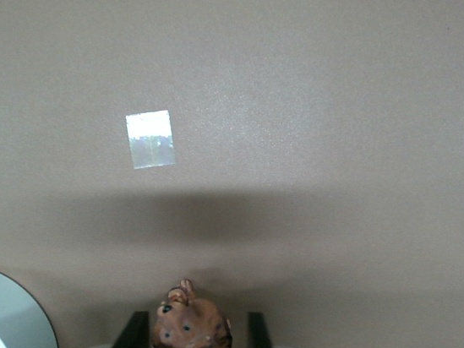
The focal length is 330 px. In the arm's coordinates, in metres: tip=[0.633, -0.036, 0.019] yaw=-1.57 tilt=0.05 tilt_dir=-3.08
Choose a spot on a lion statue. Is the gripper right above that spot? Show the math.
Lion statue: pixel (189, 343)
Where the gripper would land: (197, 330)
Offset right in the image ≈ -0.001 m
Offset up in the image ≈ 0.016 m (as if seen from straight overhead; perspective puts the point's pixel below the landing spot)
Image right, in the arm's axes = (cos(yaw), sin(yaw)) = (cos(-1.57), sin(-1.57)) = (0.001, -1.000)
Image up, in the arm's axes = (-sin(yaw), cos(yaw)) = (1.000, 0.001)
Move = offset right · image right + offset up · image up = -0.001 · (0.001, -1.000) + 0.016 · (1.000, 0.001) = (0.016, 0.001) m
Target = tip + move = (0.633, -0.036) + (0.016, 0.001) = (0.649, -0.035) m
Distance to move = √(0.016² + 0.001²) = 0.016 m
Lined up (within 0.02 m)? 0.016 < 0.02, so yes
